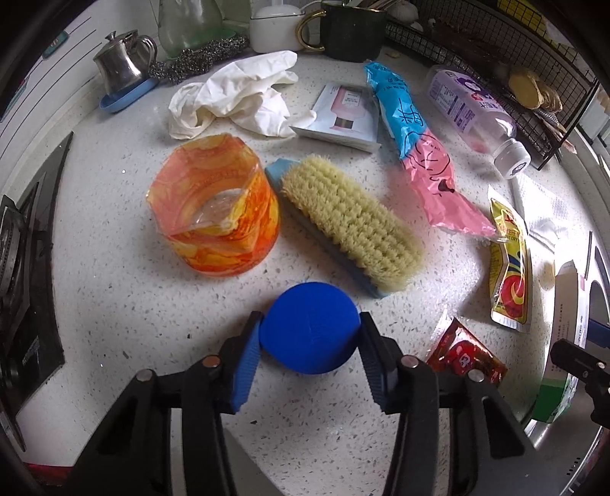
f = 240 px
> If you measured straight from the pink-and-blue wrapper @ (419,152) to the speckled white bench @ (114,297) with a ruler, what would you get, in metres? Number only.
0.246
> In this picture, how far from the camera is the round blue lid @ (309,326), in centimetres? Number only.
9.9
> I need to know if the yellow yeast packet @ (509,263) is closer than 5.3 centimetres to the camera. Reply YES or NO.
NO.
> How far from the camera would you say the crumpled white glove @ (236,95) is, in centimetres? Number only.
13.8
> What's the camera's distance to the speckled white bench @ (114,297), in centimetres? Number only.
12.2
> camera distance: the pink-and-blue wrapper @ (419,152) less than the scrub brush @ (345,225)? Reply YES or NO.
NO.
